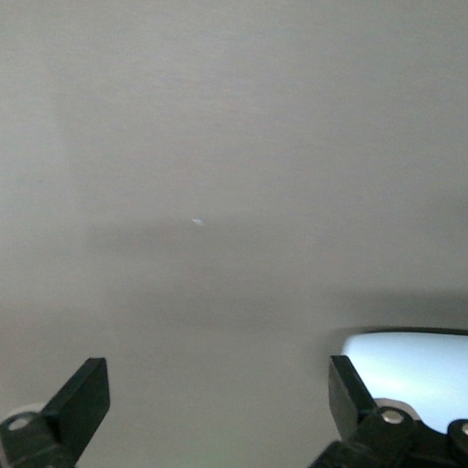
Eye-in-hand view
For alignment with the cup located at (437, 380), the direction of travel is right.
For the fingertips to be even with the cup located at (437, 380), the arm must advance 8 centimeters.
